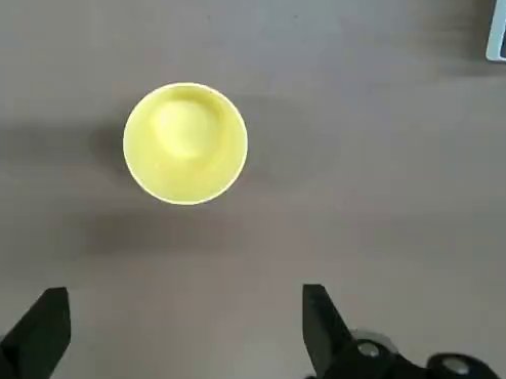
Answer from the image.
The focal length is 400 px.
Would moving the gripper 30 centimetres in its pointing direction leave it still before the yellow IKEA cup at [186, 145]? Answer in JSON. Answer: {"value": false}
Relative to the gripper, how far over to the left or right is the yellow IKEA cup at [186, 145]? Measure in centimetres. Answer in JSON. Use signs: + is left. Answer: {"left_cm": 1.2}
